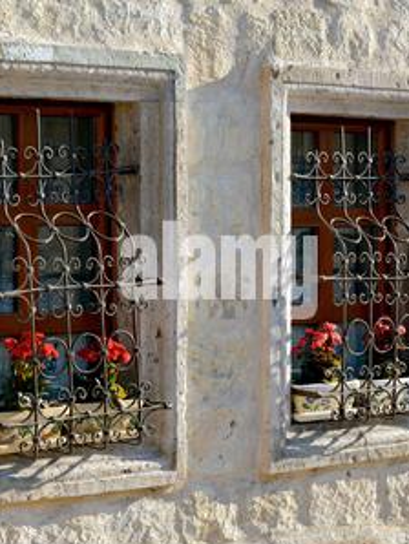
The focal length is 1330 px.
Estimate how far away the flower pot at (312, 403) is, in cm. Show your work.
Endpoints: (290, 403), (339, 403)
Real span ≈ 18.0 cm
Apparent span = 339 - 290 = 49 px
Depth = focal length * real span / apparent span = 1330 * 18.0 / 49 = 488.6 cm
